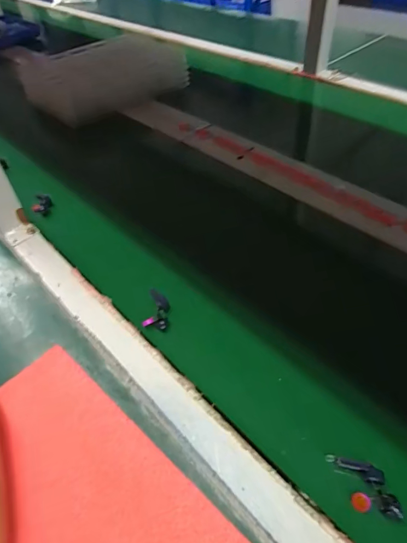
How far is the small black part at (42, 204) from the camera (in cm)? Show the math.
Edge pixels: (46, 194), (40, 213)
True span ≈ 3.0 cm
Apparent span = √((46 - 40)² + (213 - 194)²) = 20 px
Focal length ≈ 380 px
Distance from the camera = focal length · true span / apparent span = 380 · 3.0 / 20 = 57.0 cm
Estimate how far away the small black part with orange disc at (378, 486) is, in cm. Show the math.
Edge pixels: (326, 455), (403, 520)
True span ≈ 7.6 cm
Apparent span = √((403 - 326)² + (520 - 455)²) = 101 px
Distance from the camera = focal length · true span / apparent span = 380 · 7.6 / 101 = 28.6 cm
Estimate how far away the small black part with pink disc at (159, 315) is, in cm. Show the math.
Edge pixels: (156, 289), (145, 328)
True span ≈ 4.3 cm
Apparent span = √((156 - 145)² + (328 - 289)²) = 41 px
Distance from the camera = focal length · true span / apparent span = 380 · 4.3 / 41 = 39.9 cm
